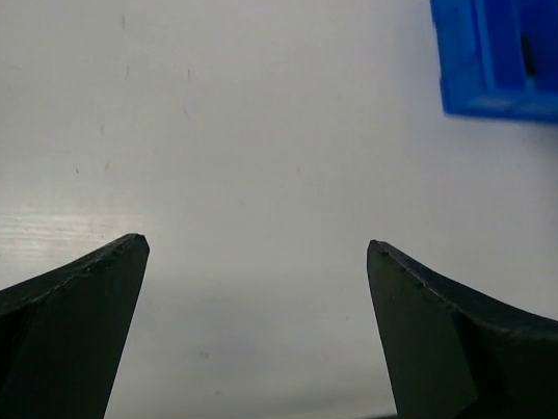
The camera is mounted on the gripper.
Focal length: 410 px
Depth estimate for the point at 333,104, please. 497 millimetres.
Kindly provide the distance between the point at 270,316 and the point at 417,278. 353 millimetres.
From the point at 333,104, how far is the point at 408,11? 194 millimetres.
Which lies at a shorter distance from the camera: the point at 270,316 or the point at 417,278? The point at 417,278.
